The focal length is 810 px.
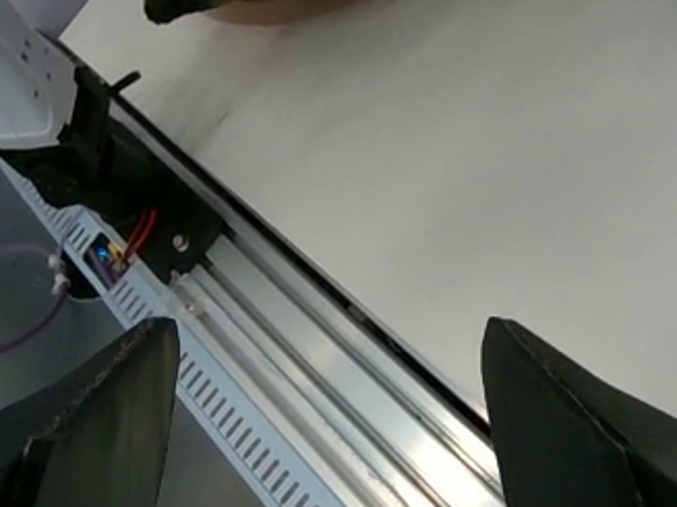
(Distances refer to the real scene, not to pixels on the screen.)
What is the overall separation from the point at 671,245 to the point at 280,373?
0.268 meters

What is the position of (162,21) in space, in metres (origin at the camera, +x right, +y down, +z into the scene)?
(-0.129, -0.170, 0.587)

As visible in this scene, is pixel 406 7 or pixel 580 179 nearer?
pixel 580 179

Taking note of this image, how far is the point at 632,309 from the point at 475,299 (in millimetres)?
96

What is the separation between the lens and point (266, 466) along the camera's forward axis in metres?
0.548

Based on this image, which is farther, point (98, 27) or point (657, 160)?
point (98, 27)

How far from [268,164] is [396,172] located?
0.382 feet

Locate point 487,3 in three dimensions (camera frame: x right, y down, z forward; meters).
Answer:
(0.110, -0.186, 0.593)

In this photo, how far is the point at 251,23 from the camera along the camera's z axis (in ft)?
2.131

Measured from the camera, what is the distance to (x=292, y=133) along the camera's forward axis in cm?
64.1

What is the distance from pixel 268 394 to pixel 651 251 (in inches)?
10.56

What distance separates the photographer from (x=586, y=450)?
8.9cm

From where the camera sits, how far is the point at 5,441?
3.48 inches

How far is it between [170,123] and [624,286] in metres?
0.420

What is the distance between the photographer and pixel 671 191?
47.8cm

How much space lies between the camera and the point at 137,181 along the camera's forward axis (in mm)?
656

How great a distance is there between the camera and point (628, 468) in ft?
0.263

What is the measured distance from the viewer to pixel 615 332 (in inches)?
18.36

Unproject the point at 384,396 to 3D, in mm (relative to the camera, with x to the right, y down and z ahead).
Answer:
(29, 91, 524)

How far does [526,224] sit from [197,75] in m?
0.349

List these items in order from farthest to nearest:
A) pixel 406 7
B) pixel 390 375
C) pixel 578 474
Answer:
pixel 406 7 → pixel 390 375 → pixel 578 474

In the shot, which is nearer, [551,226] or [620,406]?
[620,406]

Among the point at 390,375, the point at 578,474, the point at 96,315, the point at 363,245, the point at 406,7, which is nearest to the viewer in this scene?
the point at 578,474
